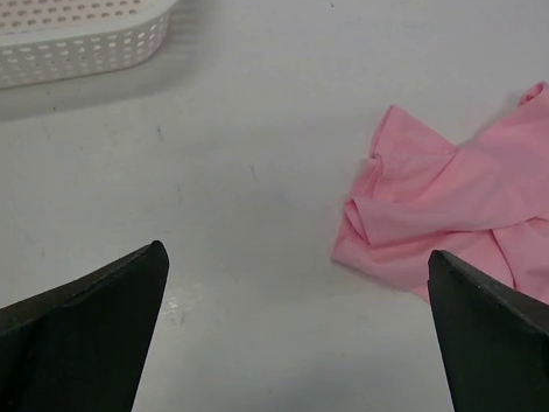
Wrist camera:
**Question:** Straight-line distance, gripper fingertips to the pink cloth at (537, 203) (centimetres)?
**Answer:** Looks like 33.2 cm.

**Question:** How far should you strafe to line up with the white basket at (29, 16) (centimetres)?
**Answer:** Looks like 24.3 cm to the left.

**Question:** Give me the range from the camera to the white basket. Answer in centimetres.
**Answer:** That's 38.9 cm.

